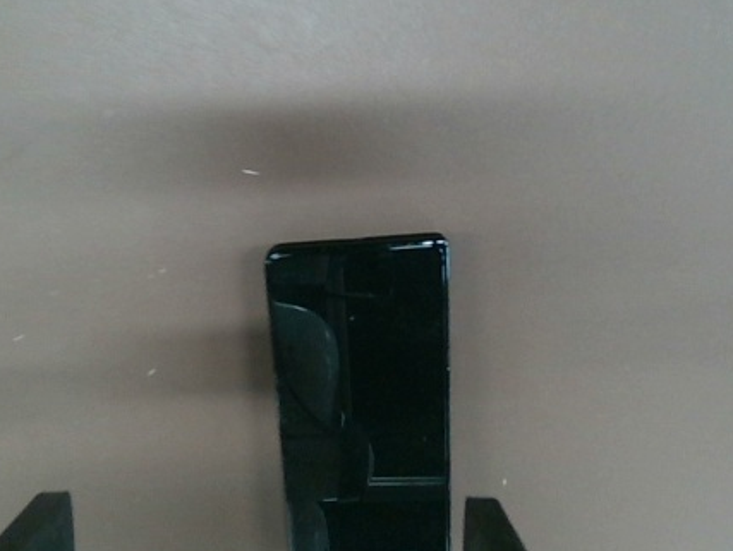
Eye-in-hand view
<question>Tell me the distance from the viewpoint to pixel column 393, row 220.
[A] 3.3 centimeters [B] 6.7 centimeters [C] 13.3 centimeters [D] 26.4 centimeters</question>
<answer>D</answer>
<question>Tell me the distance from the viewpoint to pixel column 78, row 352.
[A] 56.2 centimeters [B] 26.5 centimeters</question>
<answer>B</answer>
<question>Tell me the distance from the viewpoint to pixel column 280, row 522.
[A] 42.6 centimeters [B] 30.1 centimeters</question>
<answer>B</answer>
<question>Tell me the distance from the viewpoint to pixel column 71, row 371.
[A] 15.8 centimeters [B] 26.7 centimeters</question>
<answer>B</answer>
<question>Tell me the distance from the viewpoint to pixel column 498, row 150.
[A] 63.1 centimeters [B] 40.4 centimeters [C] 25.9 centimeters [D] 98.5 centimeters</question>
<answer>C</answer>
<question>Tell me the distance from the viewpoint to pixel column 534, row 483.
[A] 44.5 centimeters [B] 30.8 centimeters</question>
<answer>B</answer>
